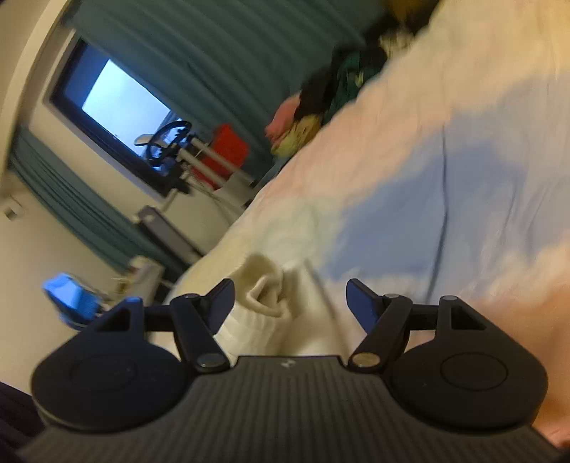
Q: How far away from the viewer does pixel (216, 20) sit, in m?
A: around 1.16 metres
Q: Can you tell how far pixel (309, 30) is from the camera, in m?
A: around 1.20 metres
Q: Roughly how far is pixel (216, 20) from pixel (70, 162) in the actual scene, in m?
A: around 1.81 metres
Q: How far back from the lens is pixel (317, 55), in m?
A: around 1.27 metres
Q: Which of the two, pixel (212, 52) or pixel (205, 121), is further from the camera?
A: pixel (205, 121)
